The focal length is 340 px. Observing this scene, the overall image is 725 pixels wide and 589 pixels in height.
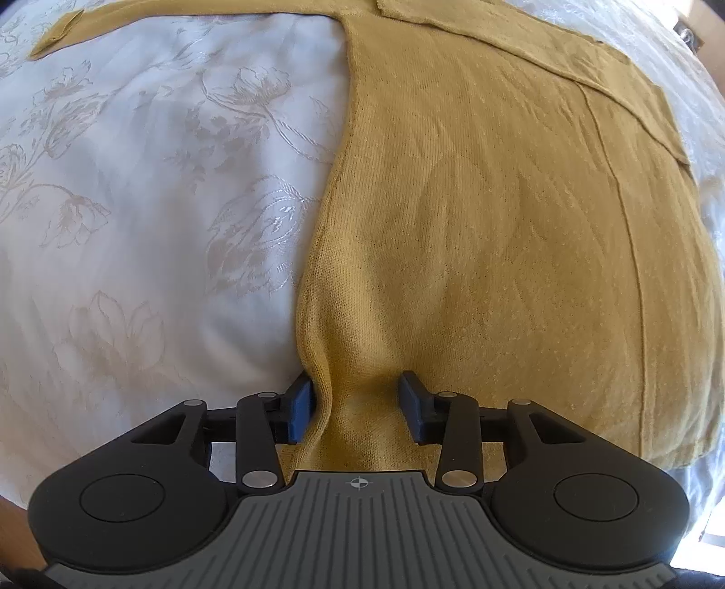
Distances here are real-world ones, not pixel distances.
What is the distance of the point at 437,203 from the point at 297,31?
0.177m

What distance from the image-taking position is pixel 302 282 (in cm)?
14.1

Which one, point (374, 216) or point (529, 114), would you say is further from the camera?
point (529, 114)

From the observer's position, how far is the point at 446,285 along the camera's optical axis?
15.2cm

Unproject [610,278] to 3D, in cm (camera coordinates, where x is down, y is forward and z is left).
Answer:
(-1.5, 16.4, -15.4)

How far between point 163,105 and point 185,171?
6.4cm

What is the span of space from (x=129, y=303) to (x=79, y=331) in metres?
0.033

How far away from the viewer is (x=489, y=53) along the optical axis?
20.3cm

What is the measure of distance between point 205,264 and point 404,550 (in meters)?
0.135

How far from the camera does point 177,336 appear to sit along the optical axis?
133mm

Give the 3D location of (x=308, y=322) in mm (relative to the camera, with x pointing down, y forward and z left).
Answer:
(8, 137, 21)

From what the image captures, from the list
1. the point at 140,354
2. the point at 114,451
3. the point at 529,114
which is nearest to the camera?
the point at 114,451

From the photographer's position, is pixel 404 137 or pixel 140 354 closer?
pixel 140 354

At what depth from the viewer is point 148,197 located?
14.8 centimetres

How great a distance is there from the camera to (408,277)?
15.1 centimetres

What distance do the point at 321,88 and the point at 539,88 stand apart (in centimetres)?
17.2

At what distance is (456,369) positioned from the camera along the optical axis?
144mm

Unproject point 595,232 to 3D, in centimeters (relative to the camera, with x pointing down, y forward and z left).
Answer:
(-4.5, 17.0, -14.8)

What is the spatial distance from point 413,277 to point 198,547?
13.3 cm

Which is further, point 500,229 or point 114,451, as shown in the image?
point 500,229

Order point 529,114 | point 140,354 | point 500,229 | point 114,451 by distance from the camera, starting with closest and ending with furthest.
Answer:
point 114,451 → point 140,354 → point 500,229 → point 529,114

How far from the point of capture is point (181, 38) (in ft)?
0.575

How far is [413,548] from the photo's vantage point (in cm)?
4.4
